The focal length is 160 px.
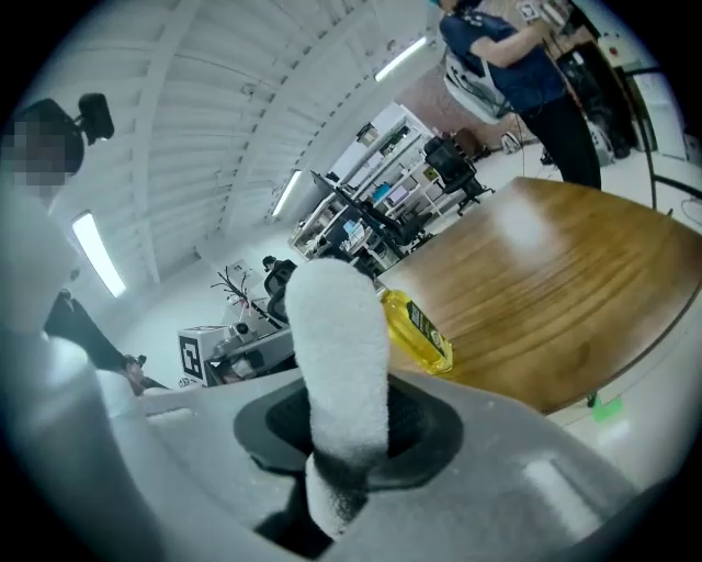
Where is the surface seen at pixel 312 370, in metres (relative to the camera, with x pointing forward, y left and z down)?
(0.066, 0.018, 0.038)

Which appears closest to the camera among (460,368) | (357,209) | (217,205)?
(460,368)

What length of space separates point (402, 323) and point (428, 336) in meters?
0.042

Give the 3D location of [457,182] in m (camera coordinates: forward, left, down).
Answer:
(1.915, -1.475, -1.402)

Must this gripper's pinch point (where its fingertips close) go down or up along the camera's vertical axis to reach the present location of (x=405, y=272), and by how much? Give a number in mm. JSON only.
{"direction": "up", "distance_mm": 85}

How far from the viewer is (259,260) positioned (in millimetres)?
2962

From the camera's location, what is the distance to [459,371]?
7.64 inches

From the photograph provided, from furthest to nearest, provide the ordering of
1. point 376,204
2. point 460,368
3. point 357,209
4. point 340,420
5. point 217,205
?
point 376,204, point 217,205, point 357,209, point 460,368, point 340,420

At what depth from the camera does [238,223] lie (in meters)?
2.864

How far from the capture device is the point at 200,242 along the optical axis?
2.285 m

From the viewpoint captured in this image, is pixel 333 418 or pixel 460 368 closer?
pixel 333 418

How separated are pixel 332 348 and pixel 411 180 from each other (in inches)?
183.28

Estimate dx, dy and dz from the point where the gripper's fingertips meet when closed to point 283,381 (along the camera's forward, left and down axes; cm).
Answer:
(-3.5, 2.7, -0.4)

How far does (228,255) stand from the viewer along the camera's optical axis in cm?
258.2

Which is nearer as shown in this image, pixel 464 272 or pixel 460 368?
pixel 460 368

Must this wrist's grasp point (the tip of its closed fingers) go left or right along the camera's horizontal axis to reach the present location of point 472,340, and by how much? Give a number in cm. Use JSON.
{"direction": "right", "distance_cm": 18.4}

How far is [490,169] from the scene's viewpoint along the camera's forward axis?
2.410 m

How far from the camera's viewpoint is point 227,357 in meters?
0.156

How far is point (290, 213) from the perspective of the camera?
3.988 meters

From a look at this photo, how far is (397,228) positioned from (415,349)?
207.2cm

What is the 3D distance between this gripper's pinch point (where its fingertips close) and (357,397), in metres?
0.045

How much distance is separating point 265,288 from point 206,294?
6.519ft

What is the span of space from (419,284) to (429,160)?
106.26 inches

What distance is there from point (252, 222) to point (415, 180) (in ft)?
13.075

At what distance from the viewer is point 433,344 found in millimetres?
189

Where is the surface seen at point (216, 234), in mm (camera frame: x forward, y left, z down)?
(2565, 2579, -905)

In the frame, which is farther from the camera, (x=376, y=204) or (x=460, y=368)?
(x=376, y=204)
